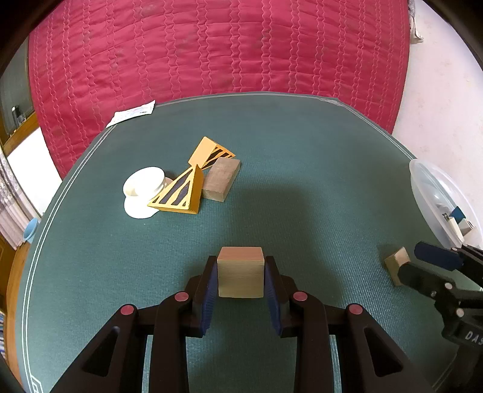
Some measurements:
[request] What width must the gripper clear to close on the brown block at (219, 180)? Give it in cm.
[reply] 2.9 centimeters
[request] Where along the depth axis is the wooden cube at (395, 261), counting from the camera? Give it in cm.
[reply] 12.2 centimeters
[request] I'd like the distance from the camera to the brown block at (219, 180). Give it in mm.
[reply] 188 millimeters
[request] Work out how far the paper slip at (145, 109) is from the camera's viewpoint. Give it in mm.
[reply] 419 millimeters
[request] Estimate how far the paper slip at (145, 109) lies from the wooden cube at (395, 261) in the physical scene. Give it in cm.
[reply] 61.2 centimeters
